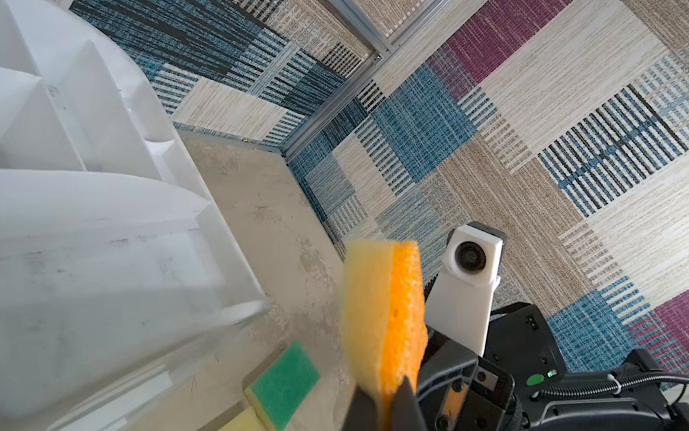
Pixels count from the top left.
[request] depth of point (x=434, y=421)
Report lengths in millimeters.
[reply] About 202 mm
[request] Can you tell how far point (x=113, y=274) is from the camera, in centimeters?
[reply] About 23.5 cm
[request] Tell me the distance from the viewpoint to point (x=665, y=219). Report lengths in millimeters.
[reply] About 612 mm
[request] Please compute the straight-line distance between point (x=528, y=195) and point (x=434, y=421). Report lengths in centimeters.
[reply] About 65.5 cm
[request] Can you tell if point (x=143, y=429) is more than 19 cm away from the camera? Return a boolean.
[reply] True
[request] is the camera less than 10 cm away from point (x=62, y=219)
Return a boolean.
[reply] False
